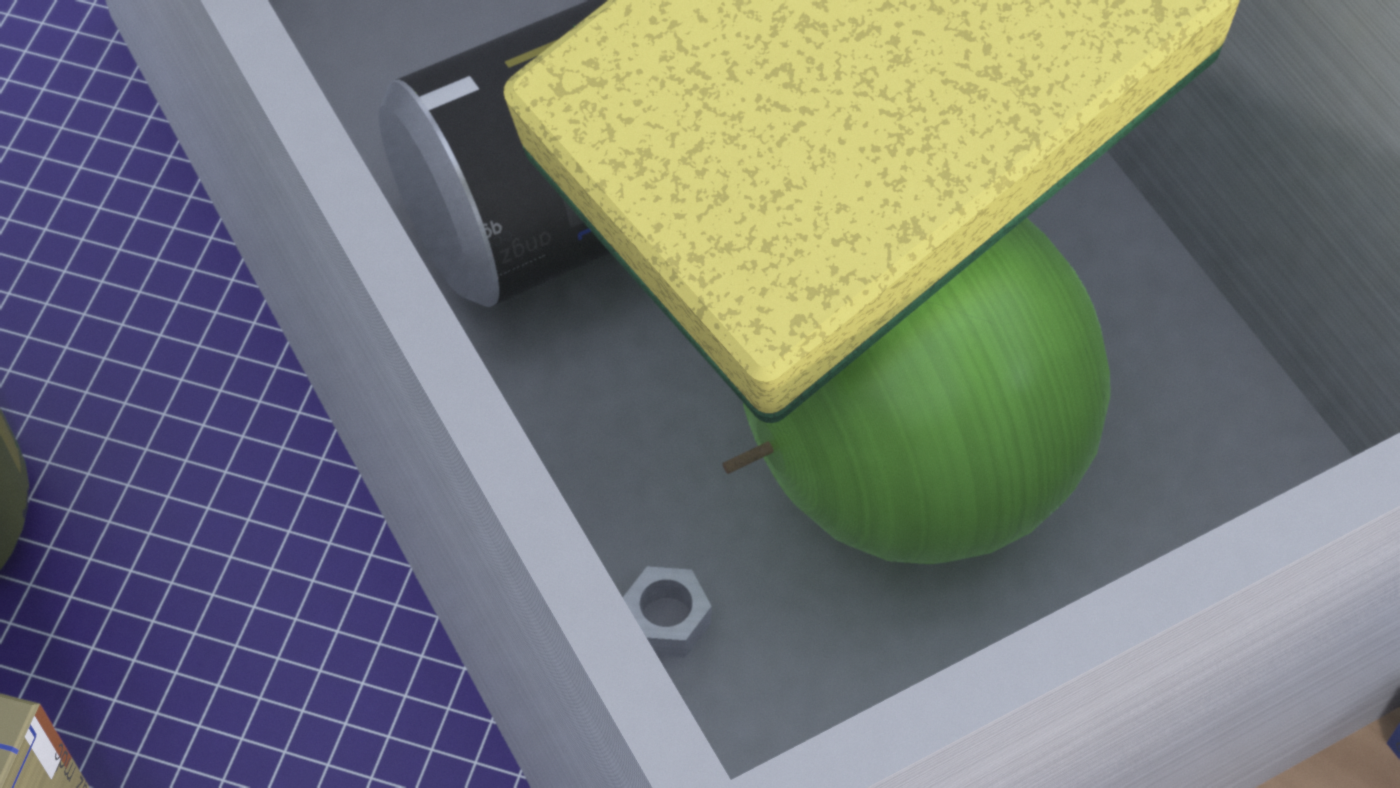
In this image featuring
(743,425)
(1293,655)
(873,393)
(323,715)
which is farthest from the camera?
(743,425)

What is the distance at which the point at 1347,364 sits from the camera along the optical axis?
482 mm

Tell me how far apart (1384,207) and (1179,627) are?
0.135m

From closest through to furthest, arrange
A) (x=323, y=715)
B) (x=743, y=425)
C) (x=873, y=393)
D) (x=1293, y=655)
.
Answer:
(x=1293, y=655)
(x=873, y=393)
(x=323, y=715)
(x=743, y=425)

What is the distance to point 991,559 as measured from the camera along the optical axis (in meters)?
0.482

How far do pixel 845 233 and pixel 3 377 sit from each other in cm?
21.3

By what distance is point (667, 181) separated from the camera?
40.3 cm

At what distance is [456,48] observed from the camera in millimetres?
555

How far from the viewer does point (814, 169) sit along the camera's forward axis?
40.2 centimetres

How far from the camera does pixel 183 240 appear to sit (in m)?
0.529

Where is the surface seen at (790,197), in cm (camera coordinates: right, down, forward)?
(1.6, -3.4, 40.1)

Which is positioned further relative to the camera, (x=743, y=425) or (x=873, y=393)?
(x=743, y=425)

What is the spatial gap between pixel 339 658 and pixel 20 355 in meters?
0.107

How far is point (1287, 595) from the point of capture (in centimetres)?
36.3

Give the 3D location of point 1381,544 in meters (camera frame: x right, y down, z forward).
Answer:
(0.109, 0.024, 0.368)

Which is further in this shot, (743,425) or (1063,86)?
(743,425)

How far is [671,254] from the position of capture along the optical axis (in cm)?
39.9

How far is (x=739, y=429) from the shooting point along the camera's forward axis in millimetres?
499

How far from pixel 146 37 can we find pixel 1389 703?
303 millimetres

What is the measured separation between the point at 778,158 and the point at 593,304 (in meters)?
0.121

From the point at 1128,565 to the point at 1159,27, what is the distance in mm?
127

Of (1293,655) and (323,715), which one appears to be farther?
(323,715)

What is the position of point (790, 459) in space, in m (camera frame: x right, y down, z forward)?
(0.018, 0.013, 0.446)
